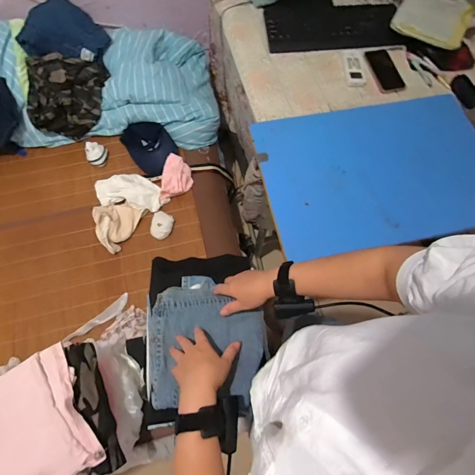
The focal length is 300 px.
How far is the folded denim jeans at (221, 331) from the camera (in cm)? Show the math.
Opposite edges: (176, 286), (176, 408)
True size ≈ 23.6 cm
Size in pixels = 408 - 286 = 122 px
Depth = focal length * true size / size in pixels = 300 * 23.6 / 122 = 58.0 cm
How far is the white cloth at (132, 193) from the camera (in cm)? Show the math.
Opposite edges: (94, 186), (160, 195)
True size ≈ 24.1 cm
Size in pixels = sqrt((160 - 94)^2 + (195 - 186)^2) = 67 px
Depth = focal length * true size / size in pixels = 300 * 24.1 / 67 = 107.9 cm
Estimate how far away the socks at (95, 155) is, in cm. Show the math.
Opposite edges: (96, 142), (96, 166)
True size ≈ 9.1 cm
Size in pixels = 166 - 142 = 24 px
Depth = focal length * true size / size in pixels = 300 * 9.1 / 24 = 113.8 cm
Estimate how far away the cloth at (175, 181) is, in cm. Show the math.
Opposite edges: (170, 153), (169, 199)
True size ≈ 16.9 cm
Size in pixels = sqrt((170 - 169)^2 + (199 - 153)^2) = 46 px
Depth = focal length * true size / size in pixels = 300 * 16.9 / 46 = 110.2 cm
